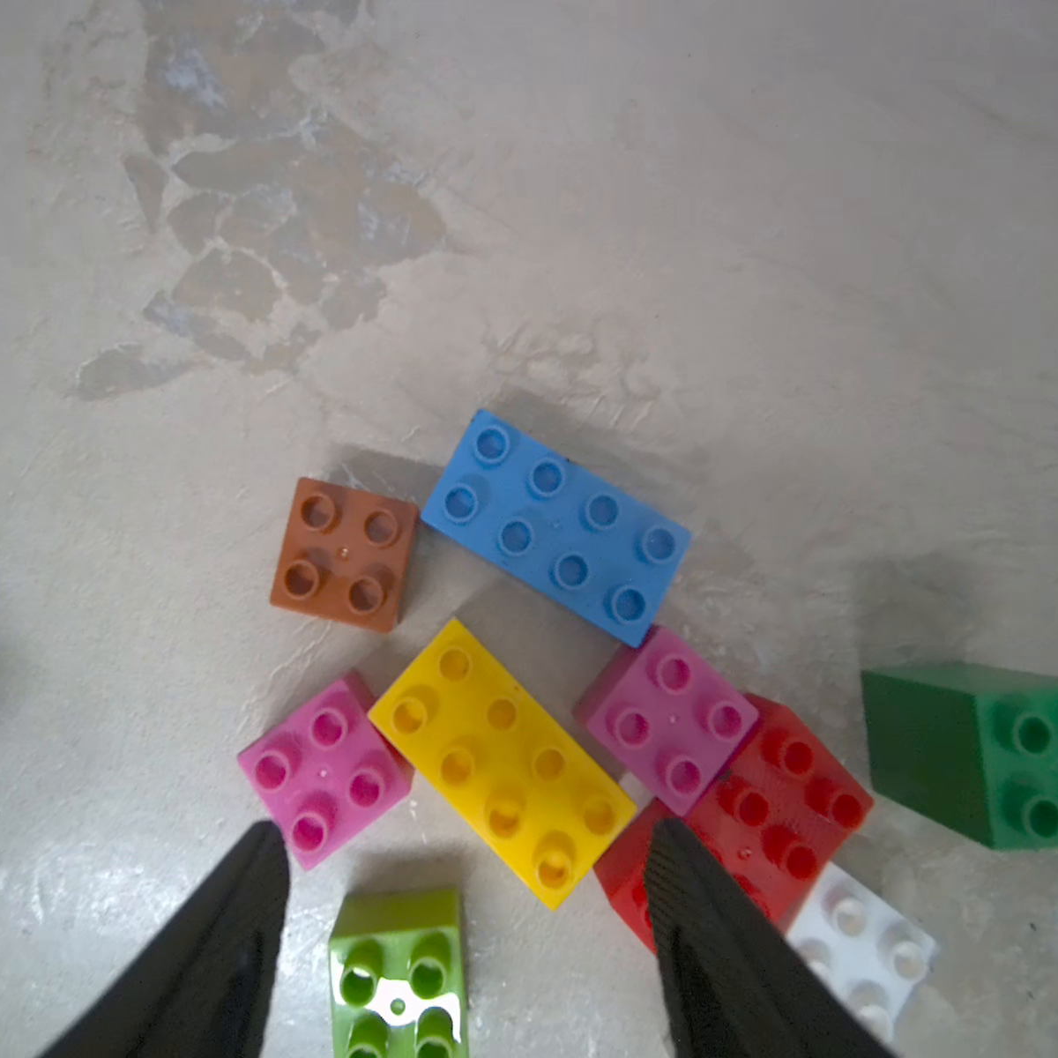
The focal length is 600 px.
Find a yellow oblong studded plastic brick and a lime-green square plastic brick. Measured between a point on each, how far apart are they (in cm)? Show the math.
Yellow oblong studded plastic brick: at (500, 766), depth ≈ 14.9 cm
Lime-green square plastic brick: at (398, 971), depth ≈ 14.4 cm
Gap in the image plane ≈ 5.1 cm
Depth gap = 14.9 - 14.4 = 0.5 cm
Straight-line distance = sqrt(gap in the image plane^2 + depth gap^2) = sqrt(5.1^2 + 0.5^2) = 5.1 cm
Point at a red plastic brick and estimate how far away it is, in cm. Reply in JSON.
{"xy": [784, 805], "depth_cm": 15.1}
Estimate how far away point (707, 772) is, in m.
0.150
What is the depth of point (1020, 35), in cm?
19.2
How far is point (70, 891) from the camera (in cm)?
16.4
